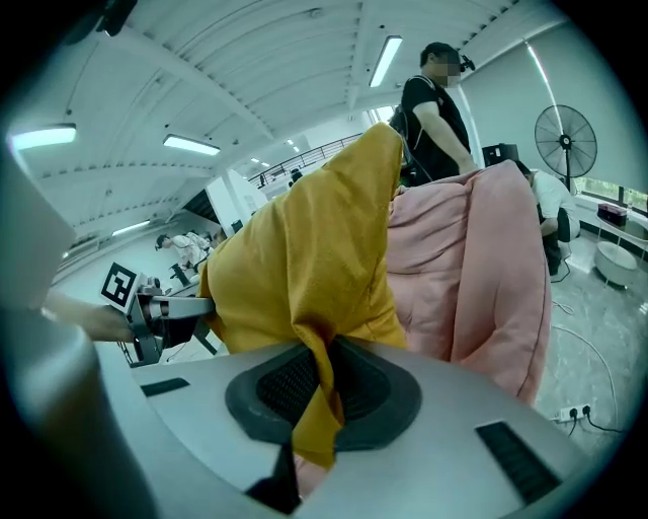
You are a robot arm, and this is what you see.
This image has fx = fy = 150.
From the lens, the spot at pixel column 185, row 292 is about 883 millimetres away.
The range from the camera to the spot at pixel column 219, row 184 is 3699 millimetres.
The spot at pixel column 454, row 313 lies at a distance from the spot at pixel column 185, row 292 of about 1480 millimetres.
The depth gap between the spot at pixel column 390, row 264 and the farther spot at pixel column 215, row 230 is 4544 millimetres.
